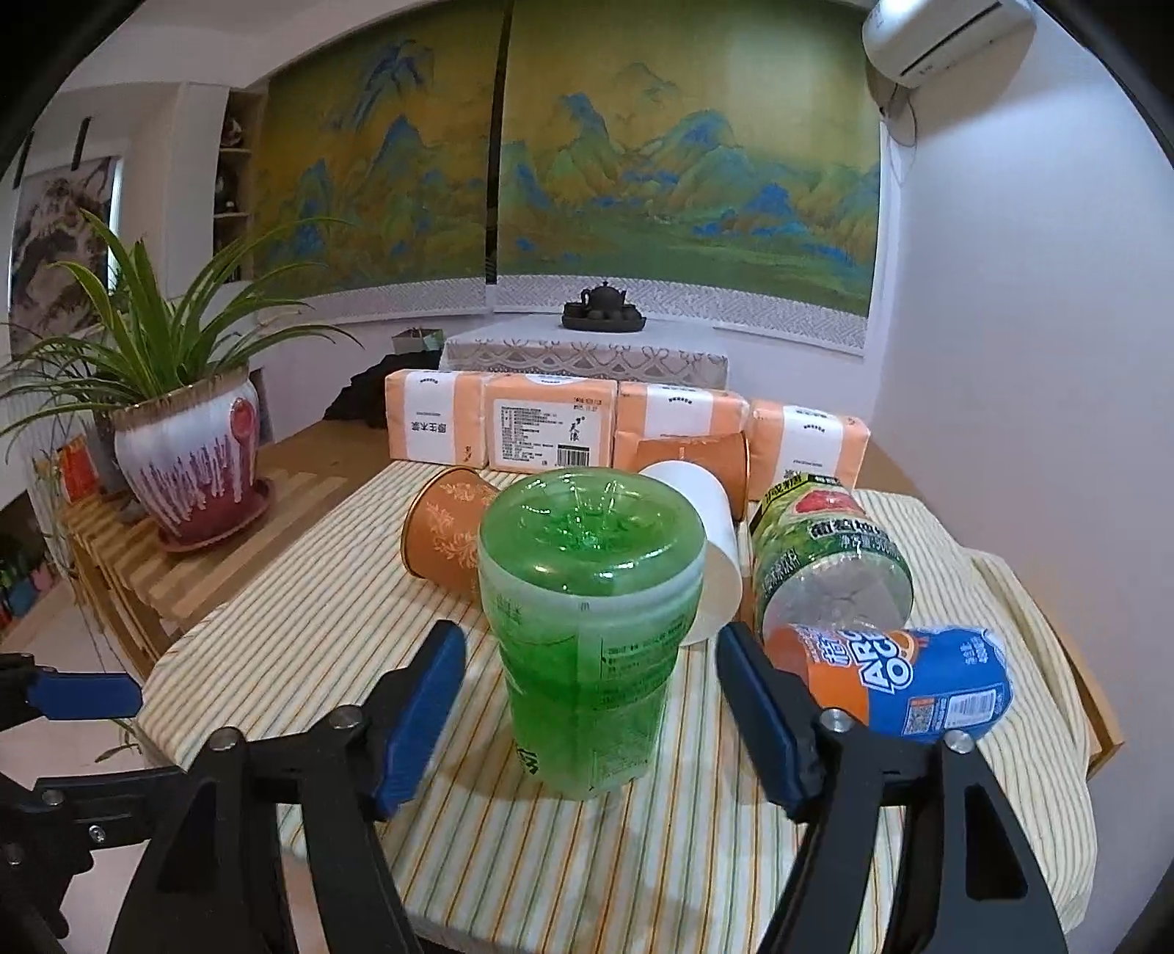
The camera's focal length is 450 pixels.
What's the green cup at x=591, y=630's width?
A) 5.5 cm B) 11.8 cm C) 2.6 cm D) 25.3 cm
A)

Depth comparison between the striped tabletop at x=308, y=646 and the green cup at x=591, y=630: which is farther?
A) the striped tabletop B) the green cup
A)

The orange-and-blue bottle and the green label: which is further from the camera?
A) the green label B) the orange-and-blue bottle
A)

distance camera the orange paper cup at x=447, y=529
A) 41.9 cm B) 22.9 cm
B)

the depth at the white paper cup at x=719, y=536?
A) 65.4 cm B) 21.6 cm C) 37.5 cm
B)

